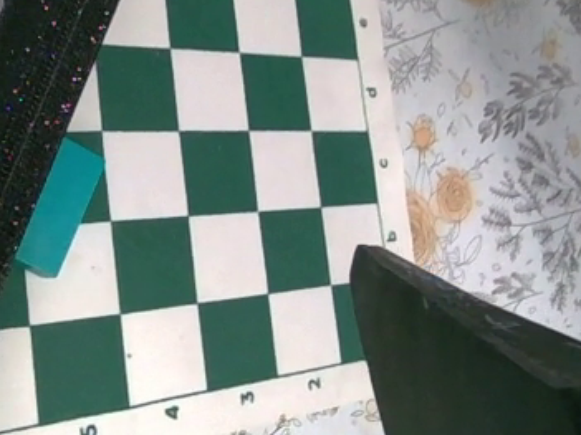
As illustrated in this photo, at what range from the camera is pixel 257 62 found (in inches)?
13.16

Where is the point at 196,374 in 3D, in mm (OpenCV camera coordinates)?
(-40, 65, 299)

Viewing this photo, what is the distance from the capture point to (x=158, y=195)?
295mm

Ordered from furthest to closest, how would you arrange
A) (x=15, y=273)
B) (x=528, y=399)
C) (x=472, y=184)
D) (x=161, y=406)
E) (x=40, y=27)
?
(x=472, y=184)
(x=161, y=406)
(x=15, y=273)
(x=40, y=27)
(x=528, y=399)

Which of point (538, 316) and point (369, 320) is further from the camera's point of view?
point (538, 316)

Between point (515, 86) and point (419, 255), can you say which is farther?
point (515, 86)

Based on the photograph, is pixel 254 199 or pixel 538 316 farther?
pixel 538 316

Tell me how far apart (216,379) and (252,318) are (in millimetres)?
32

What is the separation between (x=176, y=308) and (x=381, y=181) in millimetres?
135

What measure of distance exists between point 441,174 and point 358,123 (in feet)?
0.208

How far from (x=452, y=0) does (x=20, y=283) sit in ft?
0.984

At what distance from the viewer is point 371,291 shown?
142mm

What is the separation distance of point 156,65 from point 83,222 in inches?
3.03

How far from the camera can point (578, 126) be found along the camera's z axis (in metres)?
0.492

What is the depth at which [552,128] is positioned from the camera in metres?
0.474

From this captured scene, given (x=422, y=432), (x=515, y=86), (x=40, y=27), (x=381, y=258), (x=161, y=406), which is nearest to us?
(x=422, y=432)

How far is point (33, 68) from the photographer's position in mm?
226

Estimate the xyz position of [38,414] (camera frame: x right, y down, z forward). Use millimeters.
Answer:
(-93, 73, 255)

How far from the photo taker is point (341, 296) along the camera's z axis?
35.3 cm

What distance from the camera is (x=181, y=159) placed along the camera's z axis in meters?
0.303

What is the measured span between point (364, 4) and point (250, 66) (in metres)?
0.088

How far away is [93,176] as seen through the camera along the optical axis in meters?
0.264

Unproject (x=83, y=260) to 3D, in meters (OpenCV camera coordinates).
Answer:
(-0.081, 0.017, 0.271)
